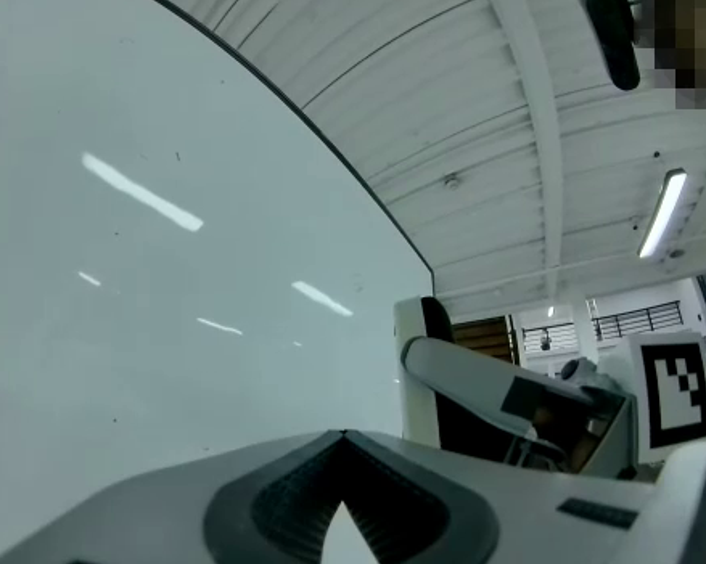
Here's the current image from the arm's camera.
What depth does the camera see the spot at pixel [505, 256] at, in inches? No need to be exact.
The camera is 108 in from the spot at pixel [505, 256].
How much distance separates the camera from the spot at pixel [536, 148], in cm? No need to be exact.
Around 151 cm.
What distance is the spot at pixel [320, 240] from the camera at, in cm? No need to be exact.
Depth: 37 cm.
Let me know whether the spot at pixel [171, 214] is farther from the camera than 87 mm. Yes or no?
yes
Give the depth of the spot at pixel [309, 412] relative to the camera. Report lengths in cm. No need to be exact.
Roughly 26 cm.
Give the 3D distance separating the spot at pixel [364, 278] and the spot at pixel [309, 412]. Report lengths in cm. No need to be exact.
It comes to 26 cm.
